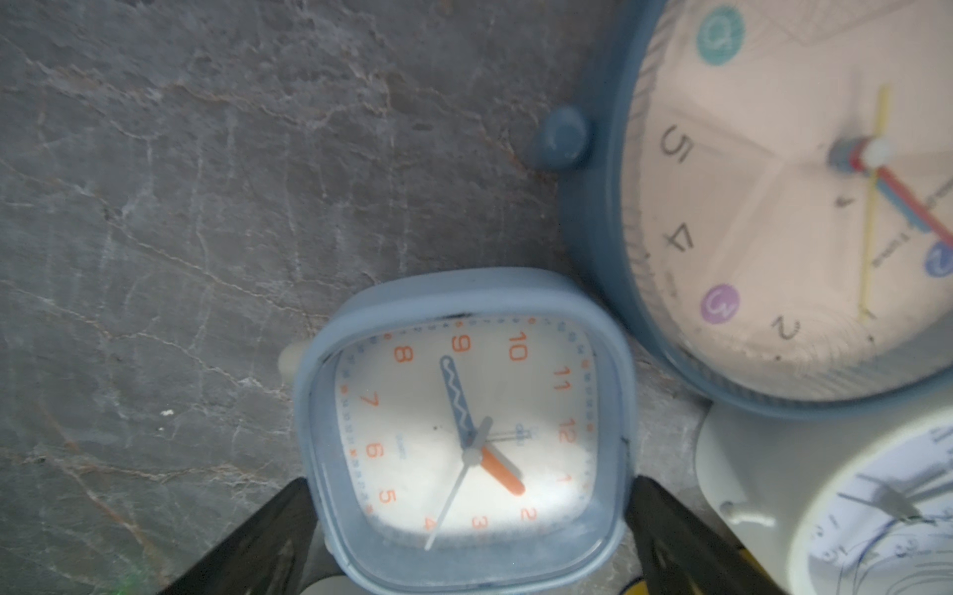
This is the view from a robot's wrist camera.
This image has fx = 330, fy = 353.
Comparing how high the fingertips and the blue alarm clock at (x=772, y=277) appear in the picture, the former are lower.
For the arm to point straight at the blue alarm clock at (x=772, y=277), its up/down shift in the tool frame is 0.054 m up.
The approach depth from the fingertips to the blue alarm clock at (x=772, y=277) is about 0.018 m.
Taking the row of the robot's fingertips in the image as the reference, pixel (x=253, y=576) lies below it.
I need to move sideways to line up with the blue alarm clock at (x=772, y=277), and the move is 0.079 m to the right.
